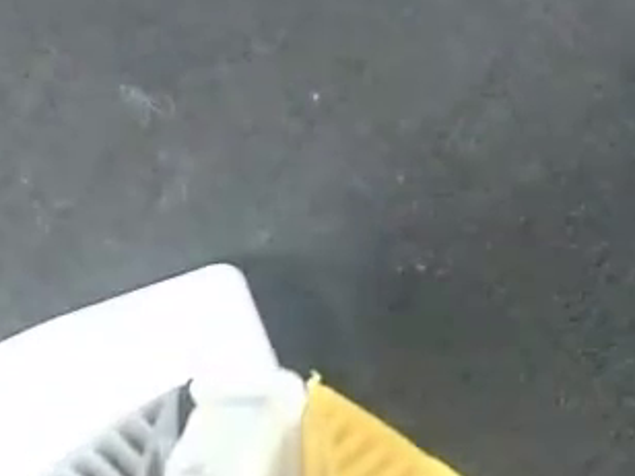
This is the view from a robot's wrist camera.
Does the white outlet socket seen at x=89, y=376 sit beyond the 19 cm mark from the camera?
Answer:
no
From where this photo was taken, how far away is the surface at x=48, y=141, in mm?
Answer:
Around 135 mm.
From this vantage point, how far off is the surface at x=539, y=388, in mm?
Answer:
Roughly 157 mm.
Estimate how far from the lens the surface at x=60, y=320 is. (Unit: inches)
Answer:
Estimated at 5.7 in.
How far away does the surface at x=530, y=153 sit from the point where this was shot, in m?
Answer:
Looks like 0.142 m.
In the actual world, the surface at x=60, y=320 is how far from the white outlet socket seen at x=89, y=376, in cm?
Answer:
Around 1.3 cm, point to point.
